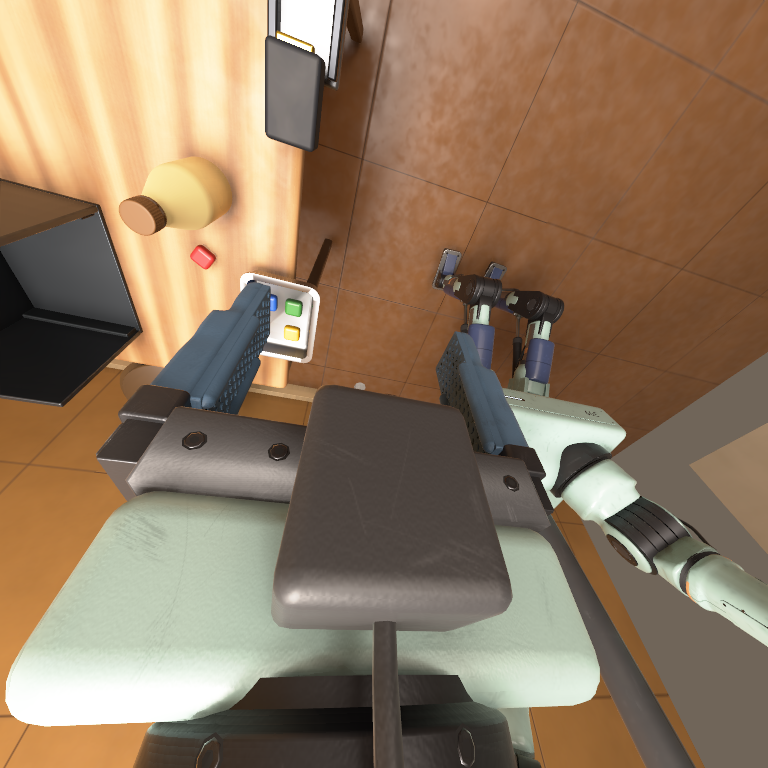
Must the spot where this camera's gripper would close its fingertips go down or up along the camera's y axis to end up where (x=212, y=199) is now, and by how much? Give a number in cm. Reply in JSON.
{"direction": "up", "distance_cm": 15.5}

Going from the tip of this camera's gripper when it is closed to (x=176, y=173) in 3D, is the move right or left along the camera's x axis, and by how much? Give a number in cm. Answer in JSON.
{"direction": "left", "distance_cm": 17.5}

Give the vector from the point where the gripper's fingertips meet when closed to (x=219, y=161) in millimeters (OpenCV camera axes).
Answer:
(-165, -210, 154)

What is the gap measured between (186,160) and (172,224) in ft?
0.255

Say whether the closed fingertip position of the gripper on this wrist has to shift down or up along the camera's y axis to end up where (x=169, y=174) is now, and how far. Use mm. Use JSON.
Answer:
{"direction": "up", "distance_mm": 158}

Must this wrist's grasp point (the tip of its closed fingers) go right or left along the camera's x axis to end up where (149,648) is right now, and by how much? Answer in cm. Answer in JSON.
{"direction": "left", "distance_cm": 2.1}

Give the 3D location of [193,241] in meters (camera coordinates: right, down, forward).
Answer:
(-0.240, -0.179, 0.363)

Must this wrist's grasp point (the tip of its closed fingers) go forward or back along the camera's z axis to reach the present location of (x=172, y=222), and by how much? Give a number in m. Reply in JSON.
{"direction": "forward", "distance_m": 0.102}

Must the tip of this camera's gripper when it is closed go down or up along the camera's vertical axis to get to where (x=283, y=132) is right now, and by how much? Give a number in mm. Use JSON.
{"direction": "up", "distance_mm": 186}

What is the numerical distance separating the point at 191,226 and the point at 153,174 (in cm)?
4.4

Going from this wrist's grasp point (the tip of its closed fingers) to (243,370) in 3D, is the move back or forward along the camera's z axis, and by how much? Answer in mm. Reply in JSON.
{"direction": "back", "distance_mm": 39}

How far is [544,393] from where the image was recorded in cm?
81.4

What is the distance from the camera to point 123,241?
1.188ft

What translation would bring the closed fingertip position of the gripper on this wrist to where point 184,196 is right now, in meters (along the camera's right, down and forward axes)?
(-0.168, -0.141, 0.104)

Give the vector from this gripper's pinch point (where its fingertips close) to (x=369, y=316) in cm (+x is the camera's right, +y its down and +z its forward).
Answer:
(-5.5, -28.0, 116.3)

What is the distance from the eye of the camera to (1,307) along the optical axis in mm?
373

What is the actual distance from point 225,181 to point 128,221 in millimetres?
125

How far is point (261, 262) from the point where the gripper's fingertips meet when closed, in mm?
303

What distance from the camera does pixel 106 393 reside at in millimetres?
1299

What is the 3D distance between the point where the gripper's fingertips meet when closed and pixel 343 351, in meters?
1.318
